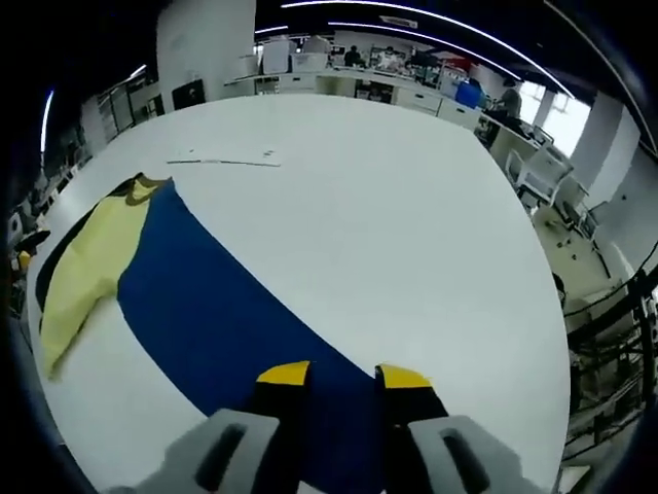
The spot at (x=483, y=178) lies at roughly 35.0 centimeters from the camera.
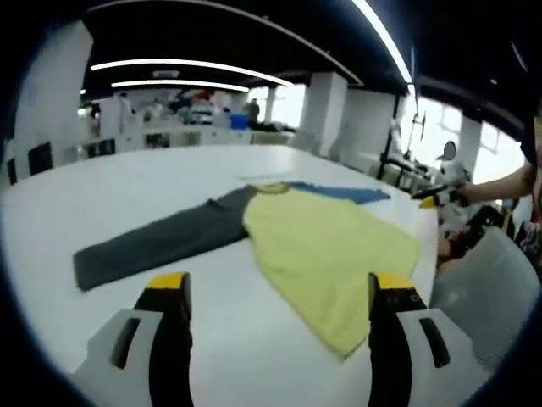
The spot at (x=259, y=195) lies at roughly 45.2 centimeters from the camera.
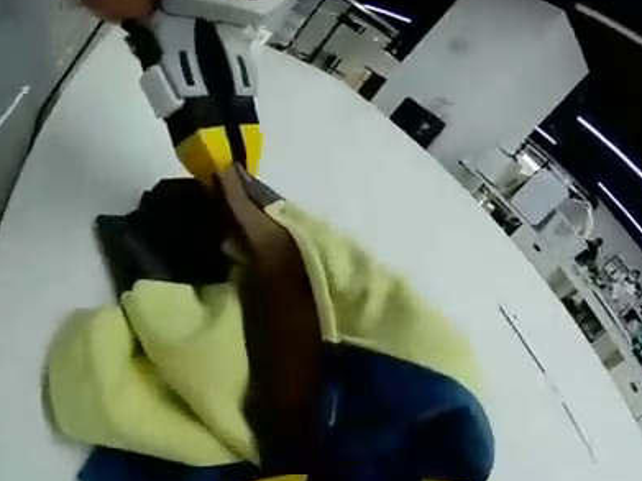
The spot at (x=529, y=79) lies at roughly 240.1 centimeters from the camera.
